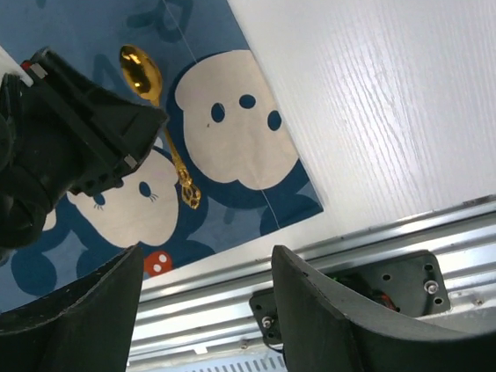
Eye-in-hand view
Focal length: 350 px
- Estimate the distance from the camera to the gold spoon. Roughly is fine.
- 32 cm
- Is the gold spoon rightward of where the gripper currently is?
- no
